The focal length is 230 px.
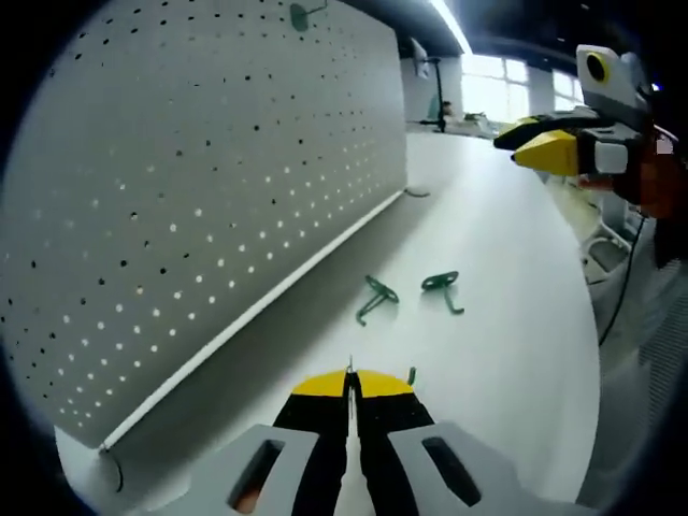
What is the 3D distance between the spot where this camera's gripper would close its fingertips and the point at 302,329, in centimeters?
10.0

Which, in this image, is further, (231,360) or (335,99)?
(335,99)

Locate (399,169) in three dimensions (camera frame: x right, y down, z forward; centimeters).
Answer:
(10.6, -19.1, 43.3)

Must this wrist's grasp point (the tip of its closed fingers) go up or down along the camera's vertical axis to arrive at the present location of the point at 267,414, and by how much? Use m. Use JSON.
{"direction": "down", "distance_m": 0.070}

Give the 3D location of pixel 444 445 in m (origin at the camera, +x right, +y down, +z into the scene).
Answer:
(0.027, 0.051, 0.045)

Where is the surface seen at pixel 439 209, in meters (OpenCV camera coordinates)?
(0.169, -0.099, 0.391)

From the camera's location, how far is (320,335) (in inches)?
8.14

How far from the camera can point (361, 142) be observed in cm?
30.6

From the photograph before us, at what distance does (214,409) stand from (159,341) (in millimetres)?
77

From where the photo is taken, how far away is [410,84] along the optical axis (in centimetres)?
290.9

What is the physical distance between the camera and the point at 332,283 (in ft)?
0.868

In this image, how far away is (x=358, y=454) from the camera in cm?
11.6

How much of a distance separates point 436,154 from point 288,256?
2.683 ft

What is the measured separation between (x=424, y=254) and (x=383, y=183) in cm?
17.2

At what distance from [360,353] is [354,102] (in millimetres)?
311

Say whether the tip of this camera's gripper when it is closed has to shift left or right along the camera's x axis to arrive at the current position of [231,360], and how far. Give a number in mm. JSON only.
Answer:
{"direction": "left", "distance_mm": 110}

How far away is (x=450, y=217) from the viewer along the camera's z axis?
1.184ft

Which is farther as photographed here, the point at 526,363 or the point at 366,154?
the point at 366,154

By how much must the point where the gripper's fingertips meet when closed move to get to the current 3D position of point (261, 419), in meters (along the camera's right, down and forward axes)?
(-0.065, 0.074, 0.016)

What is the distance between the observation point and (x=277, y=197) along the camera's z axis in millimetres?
220

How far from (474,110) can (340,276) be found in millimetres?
5121

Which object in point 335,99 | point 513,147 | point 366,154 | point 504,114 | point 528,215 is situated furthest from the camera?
point 504,114

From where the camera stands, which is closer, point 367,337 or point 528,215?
point 367,337

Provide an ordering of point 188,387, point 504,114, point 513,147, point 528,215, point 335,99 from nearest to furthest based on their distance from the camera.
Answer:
1. point 513,147
2. point 188,387
3. point 335,99
4. point 528,215
5. point 504,114

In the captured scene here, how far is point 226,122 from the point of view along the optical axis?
14.5 cm

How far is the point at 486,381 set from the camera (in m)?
0.143

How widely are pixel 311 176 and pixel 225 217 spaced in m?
0.113
